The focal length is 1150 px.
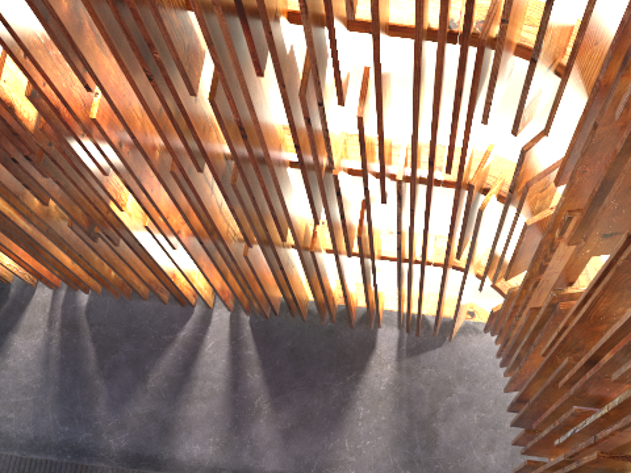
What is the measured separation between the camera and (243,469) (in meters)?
8.41

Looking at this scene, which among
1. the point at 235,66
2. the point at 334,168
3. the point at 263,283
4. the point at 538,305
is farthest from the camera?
the point at 263,283

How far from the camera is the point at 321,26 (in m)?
3.79

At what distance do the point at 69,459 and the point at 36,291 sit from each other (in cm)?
126

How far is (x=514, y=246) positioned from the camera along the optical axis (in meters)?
5.45

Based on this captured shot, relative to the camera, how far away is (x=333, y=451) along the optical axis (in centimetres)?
839

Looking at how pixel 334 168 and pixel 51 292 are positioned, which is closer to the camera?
pixel 334 168

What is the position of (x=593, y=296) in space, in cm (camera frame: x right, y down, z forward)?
(94, 20, 384)

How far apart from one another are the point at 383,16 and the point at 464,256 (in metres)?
3.61

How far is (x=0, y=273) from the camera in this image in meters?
8.48

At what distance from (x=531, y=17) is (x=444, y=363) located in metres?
4.98

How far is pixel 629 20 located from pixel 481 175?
2164mm

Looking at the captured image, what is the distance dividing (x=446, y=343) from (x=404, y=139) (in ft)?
12.4

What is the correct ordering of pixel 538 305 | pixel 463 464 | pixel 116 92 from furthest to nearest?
pixel 463 464 > pixel 538 305 > pixel 116 92

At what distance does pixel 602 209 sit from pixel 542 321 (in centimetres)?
181

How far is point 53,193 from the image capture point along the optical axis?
6.09m

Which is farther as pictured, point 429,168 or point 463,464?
point 463,464

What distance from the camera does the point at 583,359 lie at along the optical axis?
4183mm

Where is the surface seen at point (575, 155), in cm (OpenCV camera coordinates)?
(88, -27, 383)

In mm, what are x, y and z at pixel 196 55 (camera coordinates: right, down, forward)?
(-427, -657, 4225)

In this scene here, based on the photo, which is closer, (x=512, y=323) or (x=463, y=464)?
(x=512, y=323)

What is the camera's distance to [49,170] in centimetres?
559

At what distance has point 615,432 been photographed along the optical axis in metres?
3.80
